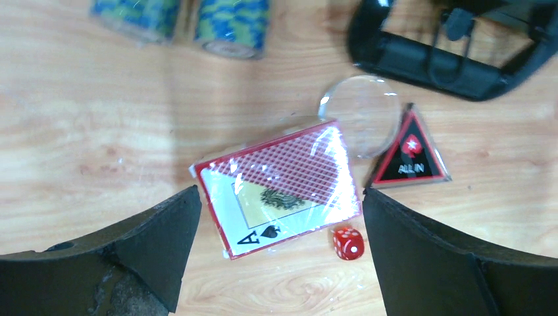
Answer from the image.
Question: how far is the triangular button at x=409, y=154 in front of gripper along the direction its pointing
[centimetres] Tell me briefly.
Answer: Something like 5.4 centimeters.

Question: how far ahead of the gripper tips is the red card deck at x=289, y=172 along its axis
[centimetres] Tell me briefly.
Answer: 2.2 centimeters.

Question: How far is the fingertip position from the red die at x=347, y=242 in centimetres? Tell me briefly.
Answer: 7.7 centimeters in a straight line.

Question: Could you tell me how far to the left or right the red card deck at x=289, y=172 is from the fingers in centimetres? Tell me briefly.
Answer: 0.5 centimeters to the right or so.

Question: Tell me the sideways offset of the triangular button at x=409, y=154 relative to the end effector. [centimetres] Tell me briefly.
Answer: About 9.3 centimeters to the right, I think.

